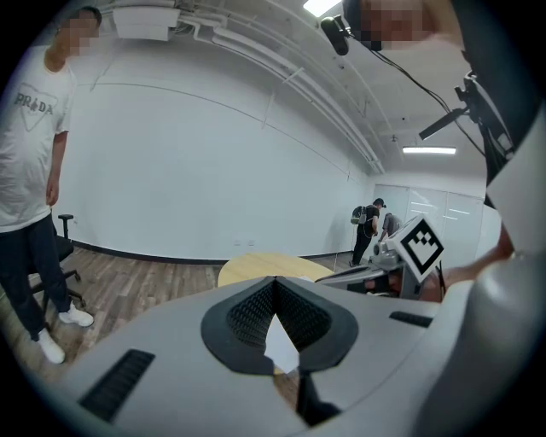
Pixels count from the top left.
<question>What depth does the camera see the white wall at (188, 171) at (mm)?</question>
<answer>1302 mm</answer>
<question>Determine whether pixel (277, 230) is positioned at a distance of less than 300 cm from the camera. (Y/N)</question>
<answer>Y</answer>
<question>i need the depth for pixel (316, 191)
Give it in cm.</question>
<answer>239 cm</answer>
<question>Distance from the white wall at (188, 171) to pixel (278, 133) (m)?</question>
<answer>1.37 m</answer>
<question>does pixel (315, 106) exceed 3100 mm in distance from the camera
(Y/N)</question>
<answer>N</answer>
